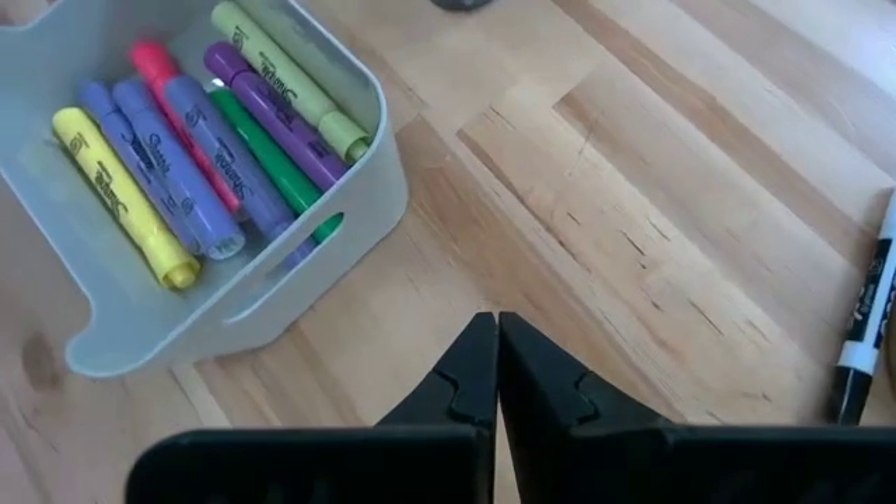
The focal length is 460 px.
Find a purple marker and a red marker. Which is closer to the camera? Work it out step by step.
Purple marker: at (219, 235), depth ≈ 20.4 cm
Red marker: at (150, 58), depth ≈ 24.6 cm
Compare the depths: 20.4 < 24.6
Answer: purple marker
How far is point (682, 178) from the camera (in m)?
0.219
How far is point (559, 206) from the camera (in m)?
0.223
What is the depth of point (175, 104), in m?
0.219
